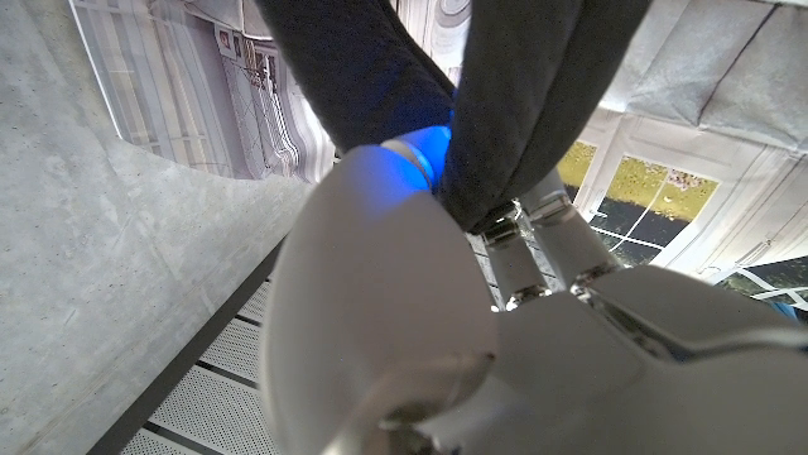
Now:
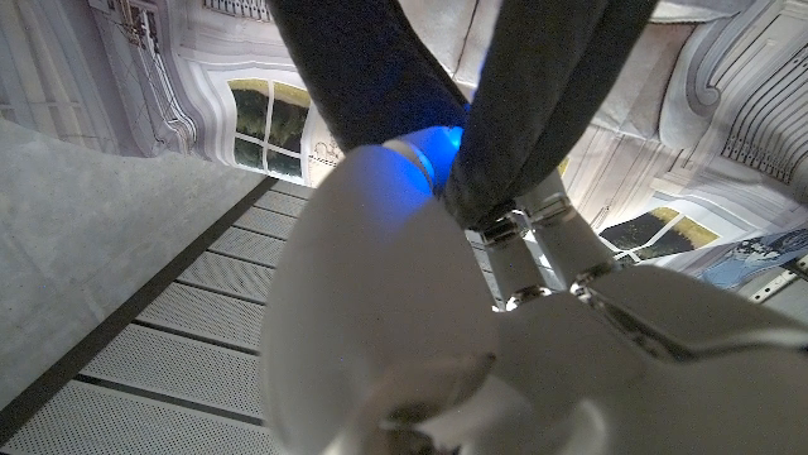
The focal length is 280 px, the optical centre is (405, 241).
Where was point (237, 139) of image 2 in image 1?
[335, 164]
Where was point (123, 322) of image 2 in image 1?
[228, 316]
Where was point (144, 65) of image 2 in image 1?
[262, 103]
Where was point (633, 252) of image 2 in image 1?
[797, 293]
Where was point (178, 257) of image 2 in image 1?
[268, 257]
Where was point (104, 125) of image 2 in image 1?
[223, 154]
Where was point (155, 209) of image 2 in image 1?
[251, 216]
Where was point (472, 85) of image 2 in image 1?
hidden
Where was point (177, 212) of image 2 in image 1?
[267, 218]
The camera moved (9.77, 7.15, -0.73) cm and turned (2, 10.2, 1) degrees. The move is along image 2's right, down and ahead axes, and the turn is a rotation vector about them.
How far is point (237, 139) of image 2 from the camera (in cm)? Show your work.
Same point in image 1: (335, 164)
Lens distortion: small, but non-square pixels can throw off triangulation
Estimated depth ≈ 64.3 cm
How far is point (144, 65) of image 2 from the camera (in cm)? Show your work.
Same point in image 1: (262, 103)
Lens distortion: small, but non-square pixels can throw off triangulation
Estimated depth ≈ 53.1 cm
